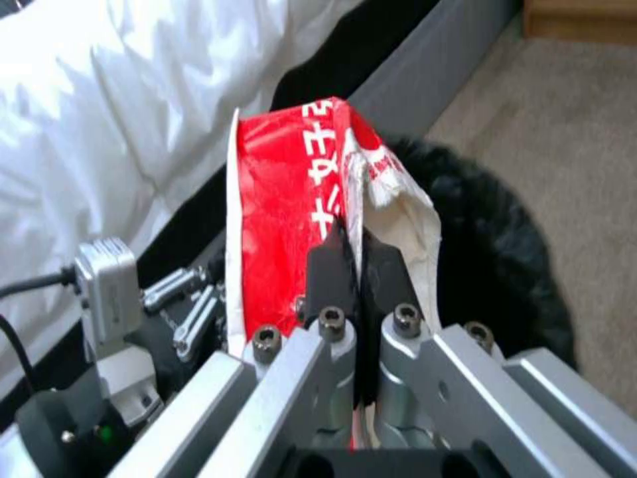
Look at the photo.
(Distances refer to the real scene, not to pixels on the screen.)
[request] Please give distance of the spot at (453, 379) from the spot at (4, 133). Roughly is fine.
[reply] 539 mm.
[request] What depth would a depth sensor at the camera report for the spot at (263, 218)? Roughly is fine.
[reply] 131 mm.
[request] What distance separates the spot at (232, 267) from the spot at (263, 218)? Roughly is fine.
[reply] 19 mm.
